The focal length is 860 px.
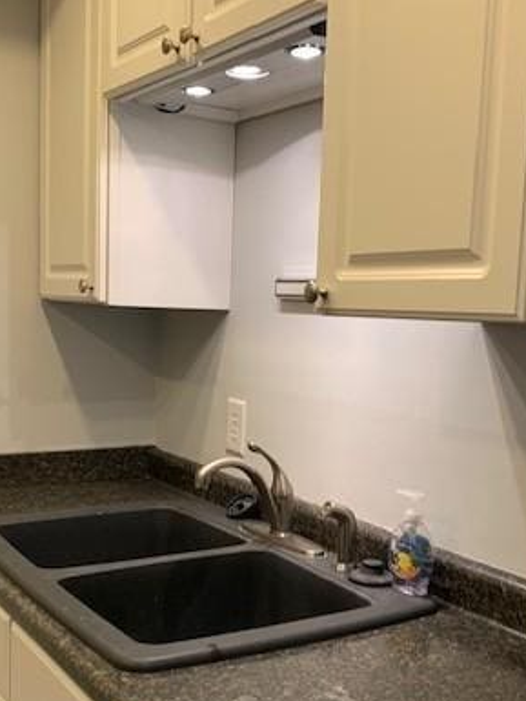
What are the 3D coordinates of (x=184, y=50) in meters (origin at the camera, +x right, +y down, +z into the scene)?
(-0.14, -0.54, 1.60)

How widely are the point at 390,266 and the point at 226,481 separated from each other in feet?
3.58

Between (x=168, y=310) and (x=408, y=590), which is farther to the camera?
(x=168, y=310)

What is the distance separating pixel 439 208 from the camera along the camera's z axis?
1084 mm

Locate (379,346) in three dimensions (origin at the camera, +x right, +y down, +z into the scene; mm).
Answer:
(228, -5, 1687)

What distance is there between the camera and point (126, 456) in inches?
98.4

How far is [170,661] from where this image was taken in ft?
3.75

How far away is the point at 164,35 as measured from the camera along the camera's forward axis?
1.68 metres

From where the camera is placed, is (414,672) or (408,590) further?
(408,590)

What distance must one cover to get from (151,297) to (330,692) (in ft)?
3.90

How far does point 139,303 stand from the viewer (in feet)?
6.71

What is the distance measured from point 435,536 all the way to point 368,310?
21.3 inches

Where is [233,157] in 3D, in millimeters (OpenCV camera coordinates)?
(-73, -474, 2180)

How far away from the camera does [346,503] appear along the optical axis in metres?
1.76

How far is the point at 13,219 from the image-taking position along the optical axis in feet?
7.56

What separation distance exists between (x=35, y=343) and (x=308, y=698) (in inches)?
59.8

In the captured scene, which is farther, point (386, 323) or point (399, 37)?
point (386, 323)

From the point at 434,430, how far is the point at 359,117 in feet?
1.99

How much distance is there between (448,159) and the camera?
1.07 m

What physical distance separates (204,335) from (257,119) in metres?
0.57

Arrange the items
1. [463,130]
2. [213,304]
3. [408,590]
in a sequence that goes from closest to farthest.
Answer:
1. [463,130]
2. [408,590]
3. [213,304]

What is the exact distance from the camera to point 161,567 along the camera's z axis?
1618 millimetres

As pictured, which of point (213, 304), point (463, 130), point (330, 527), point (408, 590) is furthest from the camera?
point (213, 304)
